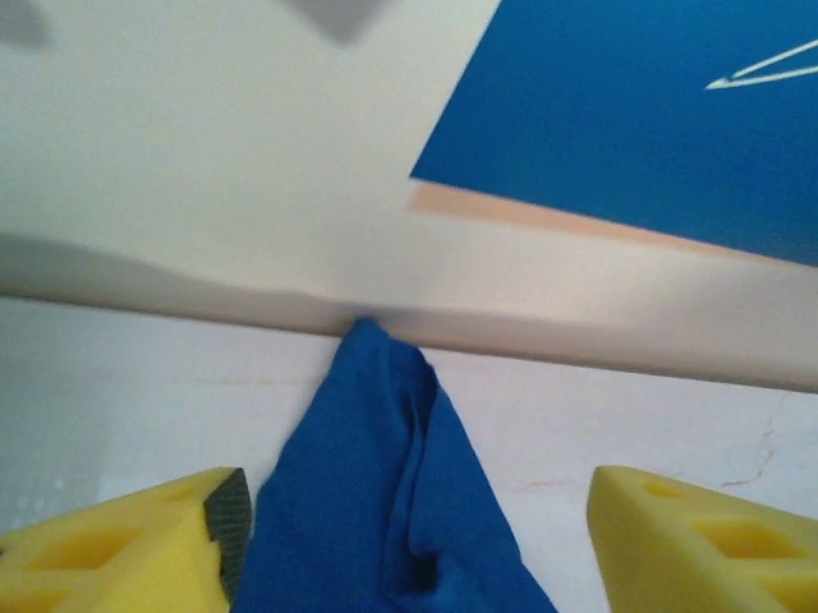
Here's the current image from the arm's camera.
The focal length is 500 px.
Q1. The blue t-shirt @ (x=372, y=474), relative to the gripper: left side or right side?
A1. Left.

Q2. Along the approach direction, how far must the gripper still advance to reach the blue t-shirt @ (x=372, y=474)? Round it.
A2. 11 cm.

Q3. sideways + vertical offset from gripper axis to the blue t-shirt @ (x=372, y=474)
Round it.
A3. Left 2 cm; down 10 cm.

